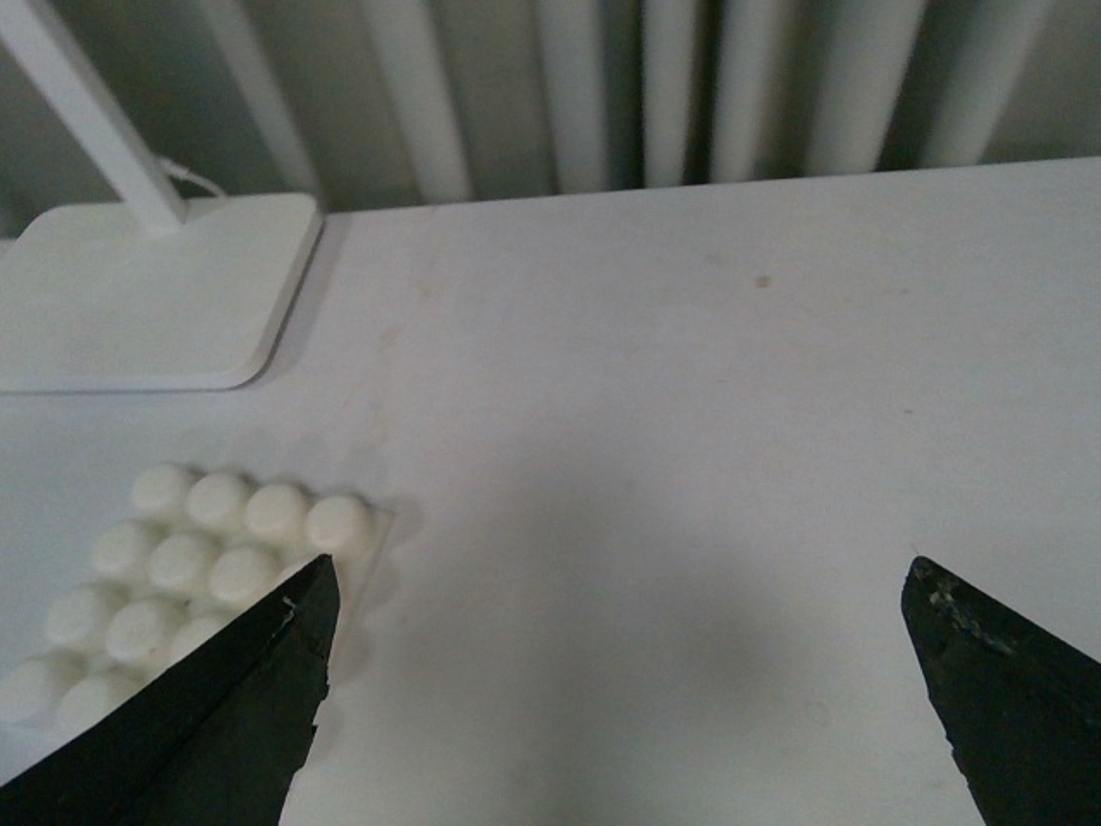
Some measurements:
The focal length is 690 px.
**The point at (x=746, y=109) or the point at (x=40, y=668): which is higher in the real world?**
The point at (x=746, y=109)

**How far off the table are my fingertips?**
17.8 centimetres

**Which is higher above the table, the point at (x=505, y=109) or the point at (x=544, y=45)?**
The point at (x=544, y=45)

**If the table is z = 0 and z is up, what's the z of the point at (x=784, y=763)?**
0.0 centimetres

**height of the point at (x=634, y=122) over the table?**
3.3 centimetres

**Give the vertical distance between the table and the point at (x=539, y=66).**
7.3 centimetres

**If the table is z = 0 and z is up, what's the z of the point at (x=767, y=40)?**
9.0 centimetres

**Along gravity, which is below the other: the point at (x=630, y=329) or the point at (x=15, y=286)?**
The point at (x=630, y=329)

